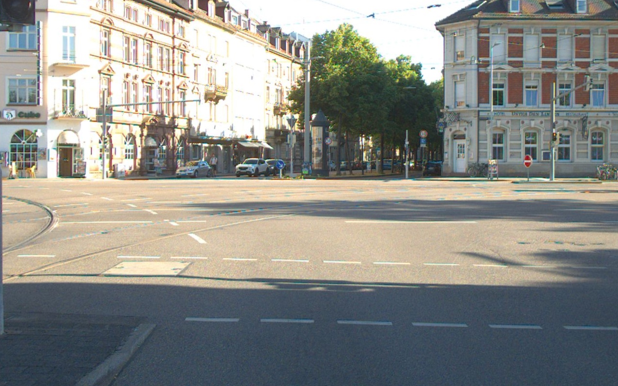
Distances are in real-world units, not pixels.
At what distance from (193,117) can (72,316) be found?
2814 inches

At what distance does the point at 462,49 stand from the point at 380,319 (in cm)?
5346

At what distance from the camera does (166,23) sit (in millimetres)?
71647

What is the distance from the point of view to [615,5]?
5844 cm

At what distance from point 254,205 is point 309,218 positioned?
3998mm

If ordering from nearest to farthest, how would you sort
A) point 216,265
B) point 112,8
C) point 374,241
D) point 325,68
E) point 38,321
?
point 38,321
point 216,265
point 374,241
point 112,8
point 325,68

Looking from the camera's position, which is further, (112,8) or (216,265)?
(112,8)

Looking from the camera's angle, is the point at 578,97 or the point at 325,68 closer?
the point at 578,97

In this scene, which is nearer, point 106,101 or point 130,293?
point 130,293

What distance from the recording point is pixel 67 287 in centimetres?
825

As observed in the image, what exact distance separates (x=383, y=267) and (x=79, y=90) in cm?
5179

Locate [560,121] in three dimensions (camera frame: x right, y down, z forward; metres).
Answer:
(18.71, -5.06, 57.64)

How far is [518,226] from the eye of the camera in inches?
632

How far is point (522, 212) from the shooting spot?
19661mm

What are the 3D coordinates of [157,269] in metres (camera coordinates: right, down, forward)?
(-1.83, 0.88, 9.49)

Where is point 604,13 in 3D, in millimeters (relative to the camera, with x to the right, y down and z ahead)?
(21987, -12723, 57403)

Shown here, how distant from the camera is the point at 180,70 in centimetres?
7435

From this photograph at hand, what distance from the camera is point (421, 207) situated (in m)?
20.7

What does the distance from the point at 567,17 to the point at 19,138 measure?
41.1m

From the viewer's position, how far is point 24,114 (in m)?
57.0

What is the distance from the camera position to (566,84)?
58.4 metres

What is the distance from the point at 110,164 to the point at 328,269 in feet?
181

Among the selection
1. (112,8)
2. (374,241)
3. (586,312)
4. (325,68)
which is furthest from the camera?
(325,68)
